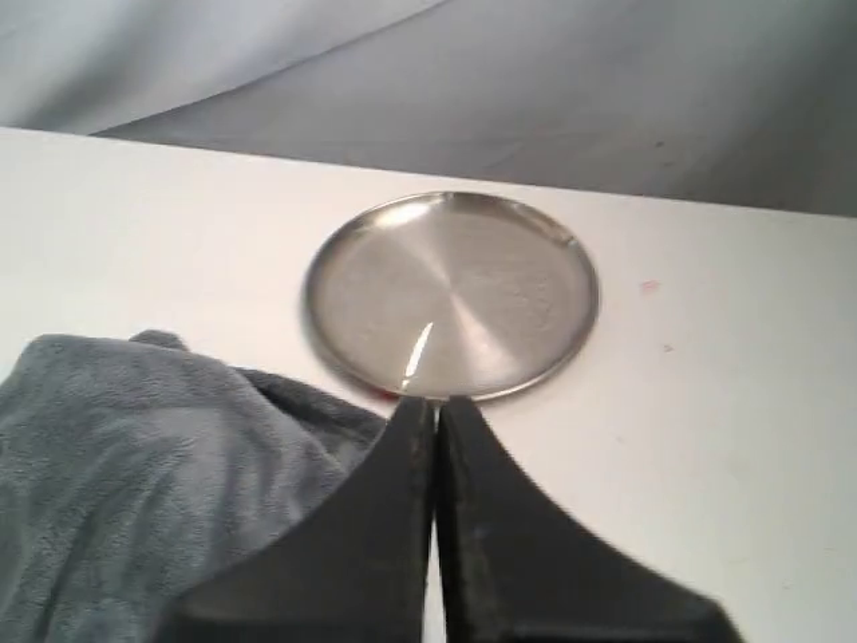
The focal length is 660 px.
Q: Left/right offset of the towel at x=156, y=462 with respect to the end effector? In meters, please. A rough figure will do. Tell me briefly.
A: Something like 0.15 m left.
Q: Is the gripper going to be short of the towel even after moving 0.4 m in the direction it points? Reply YES or NO.
A: NO
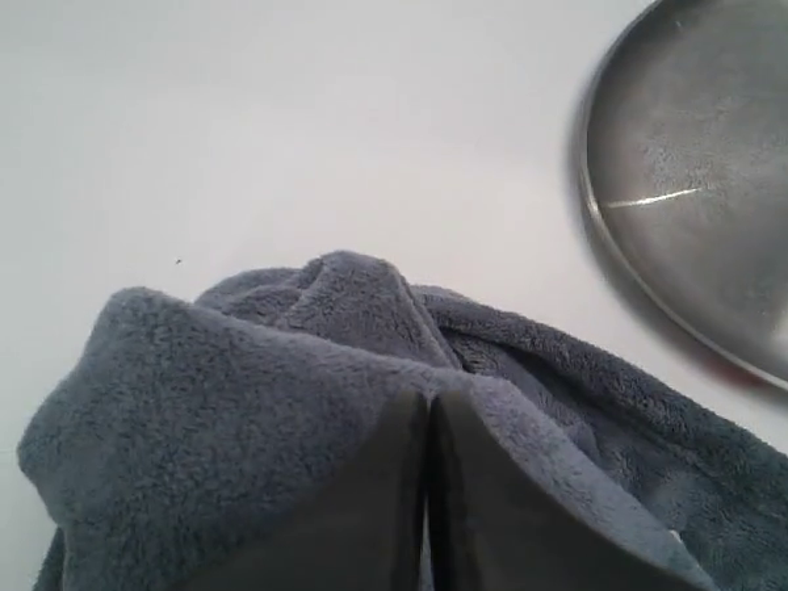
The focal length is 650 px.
Q: Left/right offset of the towel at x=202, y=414 with respect to the end effector? In meters, please. A rough figure will do. Tell me briefly.
A: Something like 0.05 m left.
Q: Is the gripper going to be short of the towel even after moving 0.02 m in the direction it points? Reply YES or NO.
A: YES
